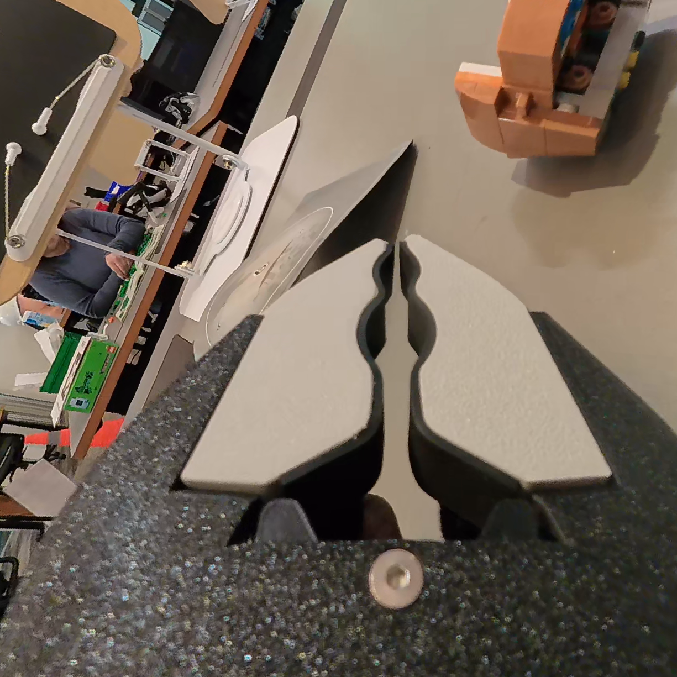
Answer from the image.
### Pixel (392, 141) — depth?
26.4 cm

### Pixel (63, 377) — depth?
187.2 cm

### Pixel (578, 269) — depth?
13.6 cm

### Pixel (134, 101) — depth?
221.0 cm

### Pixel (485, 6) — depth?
22.1 cm

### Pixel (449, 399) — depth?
7.6 cm

